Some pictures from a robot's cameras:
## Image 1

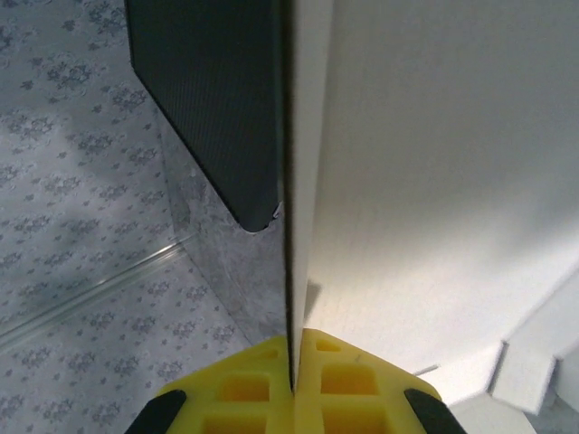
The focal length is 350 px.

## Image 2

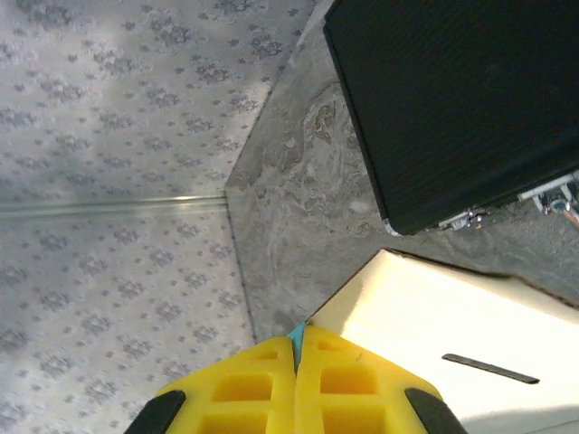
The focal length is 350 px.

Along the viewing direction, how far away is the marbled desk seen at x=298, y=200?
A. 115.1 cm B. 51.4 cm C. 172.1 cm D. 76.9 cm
B.

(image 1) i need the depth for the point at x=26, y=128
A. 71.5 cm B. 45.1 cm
B.

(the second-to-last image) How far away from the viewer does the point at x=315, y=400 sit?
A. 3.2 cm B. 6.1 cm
B.

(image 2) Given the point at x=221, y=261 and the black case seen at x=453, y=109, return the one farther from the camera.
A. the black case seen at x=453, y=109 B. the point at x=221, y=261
B.

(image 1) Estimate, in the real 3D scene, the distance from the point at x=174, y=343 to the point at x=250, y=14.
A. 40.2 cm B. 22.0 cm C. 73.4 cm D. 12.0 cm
C.

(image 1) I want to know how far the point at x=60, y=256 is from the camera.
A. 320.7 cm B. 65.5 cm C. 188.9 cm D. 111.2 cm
B.

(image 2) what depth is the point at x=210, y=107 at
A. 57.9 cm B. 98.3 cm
A.

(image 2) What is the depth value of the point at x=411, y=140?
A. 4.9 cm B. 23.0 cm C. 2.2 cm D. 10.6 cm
B.

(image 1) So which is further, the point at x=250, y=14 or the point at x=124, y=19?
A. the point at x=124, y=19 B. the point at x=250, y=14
A.

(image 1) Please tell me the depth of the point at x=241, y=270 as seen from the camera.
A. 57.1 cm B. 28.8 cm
A.

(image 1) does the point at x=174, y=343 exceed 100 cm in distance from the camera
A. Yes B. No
B.

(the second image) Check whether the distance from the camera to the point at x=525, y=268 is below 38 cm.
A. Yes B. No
A.

